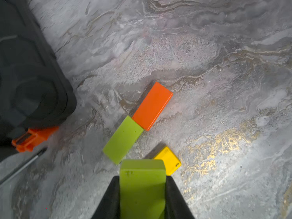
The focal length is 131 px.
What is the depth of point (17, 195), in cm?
21.6
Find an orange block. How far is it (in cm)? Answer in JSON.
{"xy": [152, 105], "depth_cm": 17.9}
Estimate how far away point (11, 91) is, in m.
0.139
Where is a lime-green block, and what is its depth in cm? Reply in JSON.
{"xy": [143, 194], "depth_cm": 8.0}
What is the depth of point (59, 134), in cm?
21.3
